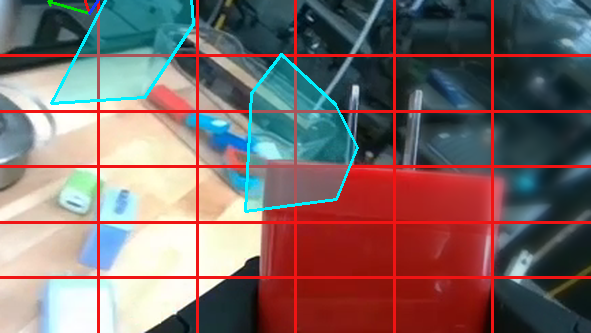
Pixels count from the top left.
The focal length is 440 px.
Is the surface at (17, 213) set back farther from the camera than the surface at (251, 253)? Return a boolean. False
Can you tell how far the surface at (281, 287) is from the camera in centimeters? Estimated at 8.1 centimeters.
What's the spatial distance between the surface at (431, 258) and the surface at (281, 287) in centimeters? Estimated: 2.9 centimeters.
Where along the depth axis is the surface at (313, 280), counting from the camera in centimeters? Close to 8.1 centimeters.
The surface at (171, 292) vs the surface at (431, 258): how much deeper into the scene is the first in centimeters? by 33.2 centimeters
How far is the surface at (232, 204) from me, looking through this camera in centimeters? That's 57.4 centimeters.
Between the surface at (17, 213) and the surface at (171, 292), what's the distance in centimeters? Looks like 14.8 centimeters.
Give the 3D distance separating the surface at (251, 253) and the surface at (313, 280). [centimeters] Straight line: 44.9 centimeters.
